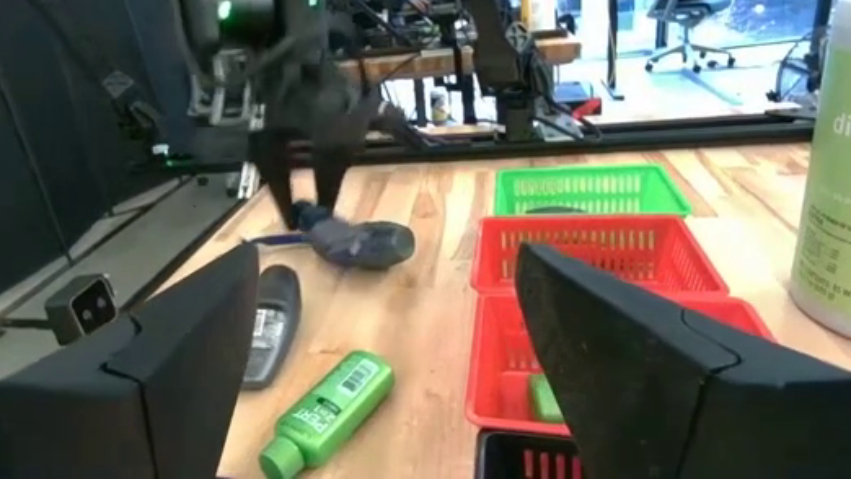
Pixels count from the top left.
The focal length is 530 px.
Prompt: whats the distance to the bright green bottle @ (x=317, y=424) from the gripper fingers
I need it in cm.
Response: 23.3 centimetres

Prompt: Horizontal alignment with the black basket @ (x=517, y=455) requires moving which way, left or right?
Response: right

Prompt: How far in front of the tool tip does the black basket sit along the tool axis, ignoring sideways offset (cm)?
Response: 8.8 centimetres

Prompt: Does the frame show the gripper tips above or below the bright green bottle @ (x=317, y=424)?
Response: above

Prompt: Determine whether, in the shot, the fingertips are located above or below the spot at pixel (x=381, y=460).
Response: above

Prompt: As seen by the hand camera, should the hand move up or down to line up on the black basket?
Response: down

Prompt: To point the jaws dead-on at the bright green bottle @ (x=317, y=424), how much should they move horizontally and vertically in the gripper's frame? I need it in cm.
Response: left by 2.9 centimetres, then down by 18.2 centimetres

